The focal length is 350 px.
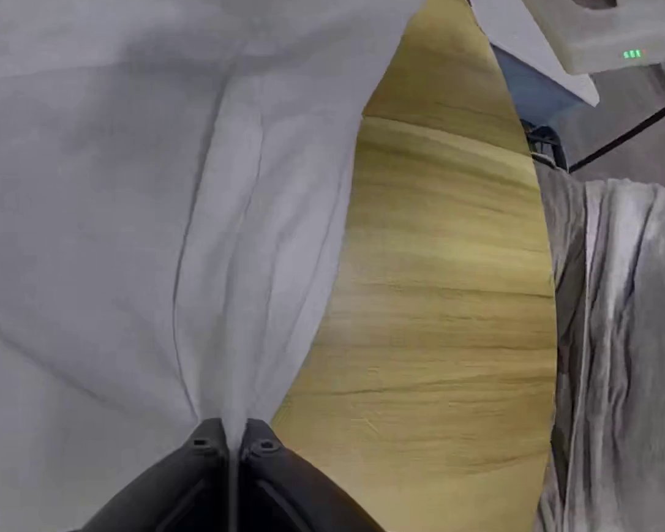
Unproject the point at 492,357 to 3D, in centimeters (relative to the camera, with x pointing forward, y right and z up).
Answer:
(14.1, 7.1, -3.8)

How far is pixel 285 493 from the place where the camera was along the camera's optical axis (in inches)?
2.70

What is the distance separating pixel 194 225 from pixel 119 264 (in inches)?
1.18

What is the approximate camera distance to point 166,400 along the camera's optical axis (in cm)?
10.0

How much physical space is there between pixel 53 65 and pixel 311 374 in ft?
0.600

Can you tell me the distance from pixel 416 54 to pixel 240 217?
0.141m

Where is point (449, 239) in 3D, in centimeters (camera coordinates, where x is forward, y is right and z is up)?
(14.7, 5.0, 1.1)

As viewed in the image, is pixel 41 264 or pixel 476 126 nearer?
pixel 41 264

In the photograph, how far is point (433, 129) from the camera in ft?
0.524

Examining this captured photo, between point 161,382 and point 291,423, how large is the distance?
1.85 inches

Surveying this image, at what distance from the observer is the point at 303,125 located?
133mm

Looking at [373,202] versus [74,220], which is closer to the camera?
[74,220]

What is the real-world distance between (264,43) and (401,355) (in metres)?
0.144

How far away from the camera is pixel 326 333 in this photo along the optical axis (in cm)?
12.3

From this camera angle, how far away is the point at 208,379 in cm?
10.5

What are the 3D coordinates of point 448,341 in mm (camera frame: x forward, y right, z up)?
(136, 48, -30)

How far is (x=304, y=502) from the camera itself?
6.6 cm

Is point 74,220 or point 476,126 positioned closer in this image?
point 74,220

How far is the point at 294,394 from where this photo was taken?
0.115 metres

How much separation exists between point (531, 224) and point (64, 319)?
211 mm

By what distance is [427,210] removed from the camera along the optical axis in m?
0.147
